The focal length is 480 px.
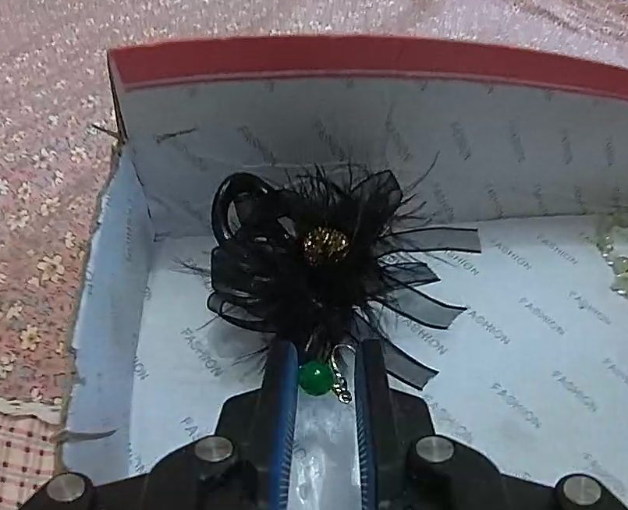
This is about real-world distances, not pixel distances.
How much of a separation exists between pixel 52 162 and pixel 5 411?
0.134 meters

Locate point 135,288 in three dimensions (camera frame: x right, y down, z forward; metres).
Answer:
(-0.063, 0.012, 0.162)

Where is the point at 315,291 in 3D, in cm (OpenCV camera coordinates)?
(0.0, 1.1, 14.2)

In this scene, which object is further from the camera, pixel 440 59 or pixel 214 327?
pixel 214 327

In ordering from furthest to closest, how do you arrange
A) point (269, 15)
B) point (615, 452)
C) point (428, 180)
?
1. point (269, 15)
2. point (428, 180)
3. point (615, 452)

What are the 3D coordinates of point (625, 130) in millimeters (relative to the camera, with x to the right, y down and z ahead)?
(139, -55, 176)

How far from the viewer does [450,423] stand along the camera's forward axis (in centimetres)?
14.7

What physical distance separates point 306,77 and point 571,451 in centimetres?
15.6

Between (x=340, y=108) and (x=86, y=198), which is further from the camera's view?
(x=86, y=198)

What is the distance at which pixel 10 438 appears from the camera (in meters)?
0.130

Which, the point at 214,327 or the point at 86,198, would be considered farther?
the point at 86,198

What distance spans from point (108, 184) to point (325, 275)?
2.95 inches

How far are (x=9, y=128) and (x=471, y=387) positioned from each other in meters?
0.279

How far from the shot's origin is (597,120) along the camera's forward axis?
17.1 cm

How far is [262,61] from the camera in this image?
141mm

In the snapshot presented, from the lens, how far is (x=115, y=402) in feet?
0.419

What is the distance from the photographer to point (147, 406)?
14.7 centimetres

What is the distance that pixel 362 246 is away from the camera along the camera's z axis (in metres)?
0.151

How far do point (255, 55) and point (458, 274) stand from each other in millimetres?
116

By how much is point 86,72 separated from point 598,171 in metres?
0.316

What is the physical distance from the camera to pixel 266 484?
7.0cm

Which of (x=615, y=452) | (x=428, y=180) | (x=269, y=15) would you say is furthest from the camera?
(x=269, y=15)

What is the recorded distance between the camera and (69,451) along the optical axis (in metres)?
0.091
